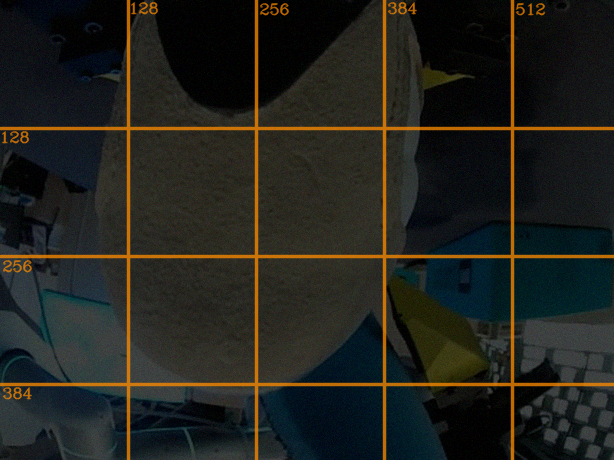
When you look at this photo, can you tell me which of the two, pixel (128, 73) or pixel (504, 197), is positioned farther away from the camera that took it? pixel (504, 197)
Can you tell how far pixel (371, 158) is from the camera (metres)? 0.061
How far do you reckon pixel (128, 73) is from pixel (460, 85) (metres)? 0.150
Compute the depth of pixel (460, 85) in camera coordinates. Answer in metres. 0.132
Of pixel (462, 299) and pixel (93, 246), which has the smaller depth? pixel (462, 299)
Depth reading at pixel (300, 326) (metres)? 0.062
